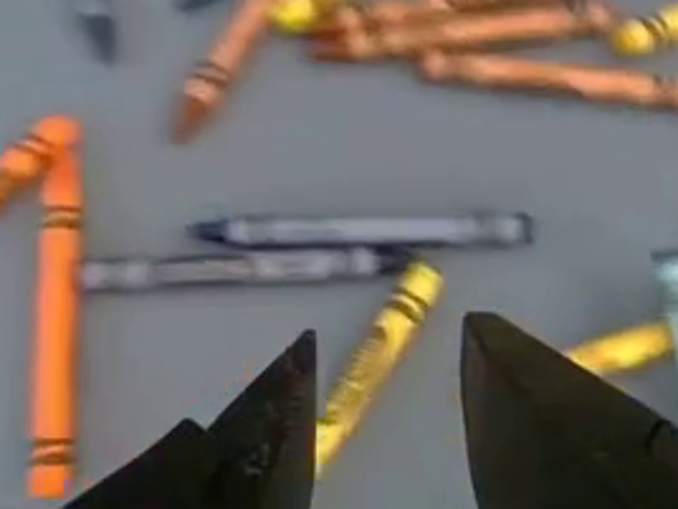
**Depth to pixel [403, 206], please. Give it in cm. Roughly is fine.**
23 centimetres.

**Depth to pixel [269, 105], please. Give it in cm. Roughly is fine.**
23 centimetres.

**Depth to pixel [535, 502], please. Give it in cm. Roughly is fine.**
8 centimetres.

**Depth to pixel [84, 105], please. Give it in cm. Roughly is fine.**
23 centimetres.

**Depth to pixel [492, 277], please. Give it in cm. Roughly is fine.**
23 centimetres.

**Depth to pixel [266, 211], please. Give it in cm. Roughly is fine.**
23 centimetres.

